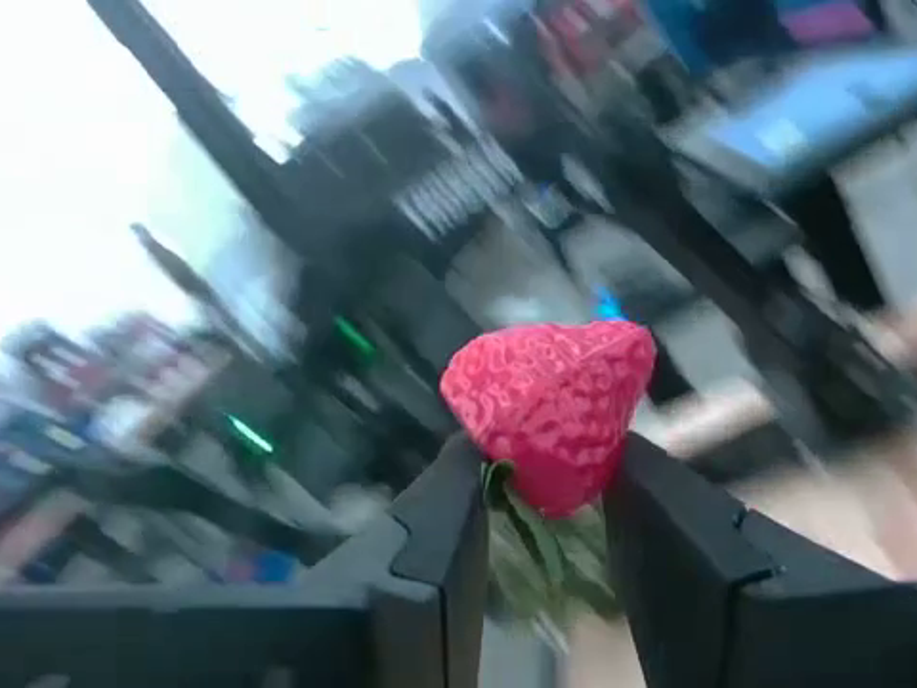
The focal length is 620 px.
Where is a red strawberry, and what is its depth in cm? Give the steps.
Pixel: (545, 383)
Opposite edges: (487, 457), (642, 327)
Apparent size = sqrt((642 - 487)^2 + (457 - 327)^2) = 202 px
Real size ≈ 3.3 cm
Distance from the camera = focal length * real size / apparent size = 620 * 3.3 / 202 = 10.1 cm
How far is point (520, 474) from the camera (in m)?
0.095
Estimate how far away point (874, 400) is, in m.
0.624
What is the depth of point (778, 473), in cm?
66.1
